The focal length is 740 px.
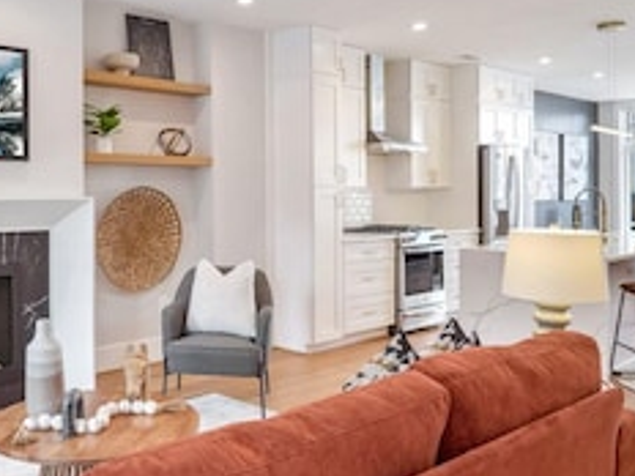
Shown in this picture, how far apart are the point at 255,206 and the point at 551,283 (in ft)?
10.9

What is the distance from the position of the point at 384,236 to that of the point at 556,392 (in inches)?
181

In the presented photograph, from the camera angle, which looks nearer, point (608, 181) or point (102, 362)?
point (102, 362)

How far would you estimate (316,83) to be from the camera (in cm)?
598

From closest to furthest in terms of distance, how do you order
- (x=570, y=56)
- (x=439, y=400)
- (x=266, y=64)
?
(x=439, y=400)
(x=266, y=64)
(x=570, y=56)

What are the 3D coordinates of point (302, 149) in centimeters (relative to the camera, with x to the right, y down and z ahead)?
(-16, -72, 599)

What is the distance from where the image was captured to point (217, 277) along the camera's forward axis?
453 cm

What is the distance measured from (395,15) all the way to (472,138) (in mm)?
2644

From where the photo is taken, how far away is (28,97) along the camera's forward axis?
4332 mm

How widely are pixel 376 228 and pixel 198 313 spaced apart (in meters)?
2.89

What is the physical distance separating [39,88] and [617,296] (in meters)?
4.20

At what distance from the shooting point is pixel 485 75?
26.4 ft

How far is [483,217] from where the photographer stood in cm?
817

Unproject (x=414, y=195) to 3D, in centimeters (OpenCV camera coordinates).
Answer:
(94, -46, 807)

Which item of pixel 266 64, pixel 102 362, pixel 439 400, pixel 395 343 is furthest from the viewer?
pixel 266 64

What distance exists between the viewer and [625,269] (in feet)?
19.4

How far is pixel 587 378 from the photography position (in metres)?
2.29

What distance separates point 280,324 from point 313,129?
5.25 feet

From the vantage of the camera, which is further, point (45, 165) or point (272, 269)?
point (272, 269)

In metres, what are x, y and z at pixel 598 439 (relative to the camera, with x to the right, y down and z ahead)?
(0.73, 0.54, 2.23)

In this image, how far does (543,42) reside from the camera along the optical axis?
22.6 ft

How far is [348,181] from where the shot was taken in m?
6.70

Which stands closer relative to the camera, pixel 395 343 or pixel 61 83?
pixel 395 343
